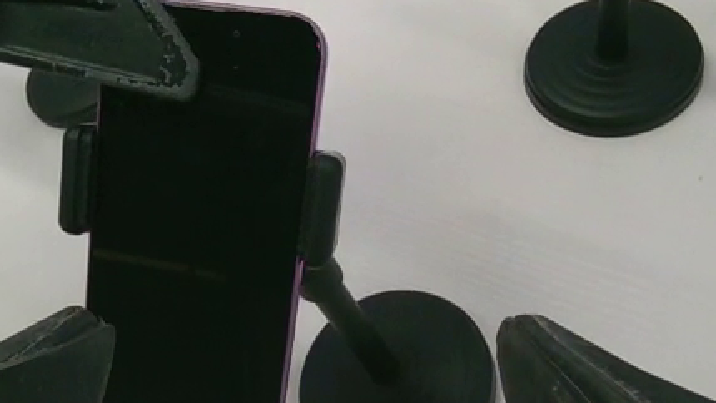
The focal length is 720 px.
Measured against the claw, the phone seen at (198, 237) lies left.
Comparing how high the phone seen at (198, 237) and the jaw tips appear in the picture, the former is higher.
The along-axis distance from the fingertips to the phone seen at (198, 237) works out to 65mm.
